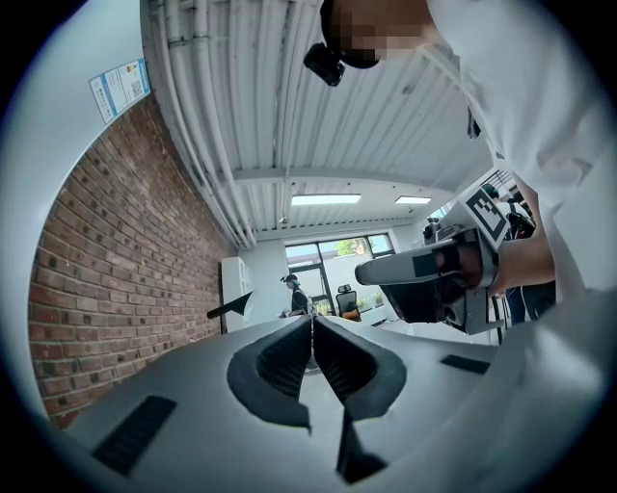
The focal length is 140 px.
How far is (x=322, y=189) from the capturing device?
2590 millimetres

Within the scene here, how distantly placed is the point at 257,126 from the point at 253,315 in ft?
10.811

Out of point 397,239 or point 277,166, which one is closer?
point 277,166

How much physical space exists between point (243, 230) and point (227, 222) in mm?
732

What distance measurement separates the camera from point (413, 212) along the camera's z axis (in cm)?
434.8

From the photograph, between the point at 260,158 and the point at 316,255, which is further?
the point at 316,255

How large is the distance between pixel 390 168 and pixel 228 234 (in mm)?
3327

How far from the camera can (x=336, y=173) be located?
6.870ft

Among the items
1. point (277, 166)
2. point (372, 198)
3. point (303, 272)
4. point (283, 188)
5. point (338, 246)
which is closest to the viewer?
point (277, 166)

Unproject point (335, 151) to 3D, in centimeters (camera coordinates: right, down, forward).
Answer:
(35.6, -133.6, 185.8)

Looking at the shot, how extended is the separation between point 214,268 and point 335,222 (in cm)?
314.9

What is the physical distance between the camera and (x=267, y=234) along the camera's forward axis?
3.559m

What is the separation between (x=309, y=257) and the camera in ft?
12.788

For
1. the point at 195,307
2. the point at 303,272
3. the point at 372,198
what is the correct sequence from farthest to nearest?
1. the point at 303,272
2. the point at 372,198
3. the point at 195,307

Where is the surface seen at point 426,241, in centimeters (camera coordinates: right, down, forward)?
(16.0, -0.5, 17.0)

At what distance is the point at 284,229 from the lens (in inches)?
145.88

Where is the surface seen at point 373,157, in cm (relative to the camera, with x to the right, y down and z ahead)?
(102.9, -142.5, 204.8)

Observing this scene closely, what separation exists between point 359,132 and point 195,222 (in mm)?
2303

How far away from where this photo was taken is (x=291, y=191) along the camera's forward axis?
2.453m

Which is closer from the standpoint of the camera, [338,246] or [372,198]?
[372,198]

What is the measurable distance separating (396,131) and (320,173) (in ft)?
4.310

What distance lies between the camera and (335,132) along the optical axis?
1.571m

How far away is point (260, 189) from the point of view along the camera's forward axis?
88.40 inches
